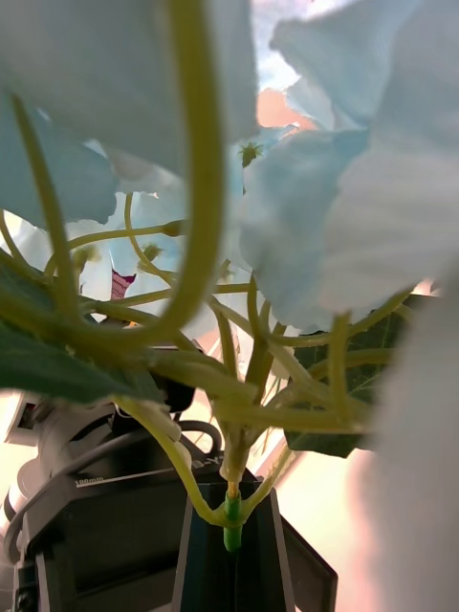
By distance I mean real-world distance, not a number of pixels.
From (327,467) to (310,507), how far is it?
5.6 centimetres

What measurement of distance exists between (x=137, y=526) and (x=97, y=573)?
2.5cm

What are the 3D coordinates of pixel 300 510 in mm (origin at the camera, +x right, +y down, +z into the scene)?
(103, 275, 505)

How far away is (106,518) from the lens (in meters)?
0.161

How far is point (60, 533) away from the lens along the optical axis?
155 mm

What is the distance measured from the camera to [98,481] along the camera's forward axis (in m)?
0.168

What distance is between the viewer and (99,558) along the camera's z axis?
0.162m

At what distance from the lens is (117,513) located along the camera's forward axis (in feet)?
0.533

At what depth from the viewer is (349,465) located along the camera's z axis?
1.565 feet

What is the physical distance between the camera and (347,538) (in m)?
0.423

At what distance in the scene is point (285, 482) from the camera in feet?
1.836

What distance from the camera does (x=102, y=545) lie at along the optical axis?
0.162 meters

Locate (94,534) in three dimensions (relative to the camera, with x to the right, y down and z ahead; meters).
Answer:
(-0.056, 0.097, 0.160)

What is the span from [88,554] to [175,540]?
0.125 feet

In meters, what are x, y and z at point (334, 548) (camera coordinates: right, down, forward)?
(0.127, 0.280, 0.432)
